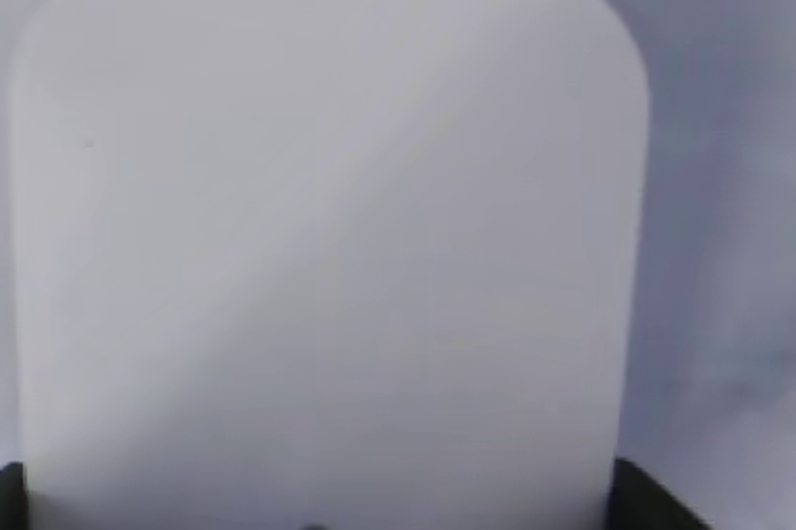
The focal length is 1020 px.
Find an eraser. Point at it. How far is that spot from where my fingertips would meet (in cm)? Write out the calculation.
Where the fingertips would meet: at (310, 523), depth ≈ 12.1 cm
Eraser: at (325, 346), depth ≈ 10.1 cm
Forward = object depth − fingertip depth = 10.1 − 12.1 = -2.0 cm
Right of the fingertips ≈ 0.2 cm
Down from the fingertips ≈ -2.2 cm
Total distance = √(forward² + right² + down²) = √((-2.0)² + 0.2² + (-2.2)²) = 3.0 cm
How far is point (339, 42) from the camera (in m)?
0.095
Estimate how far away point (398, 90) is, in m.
0.096
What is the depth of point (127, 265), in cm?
10.0
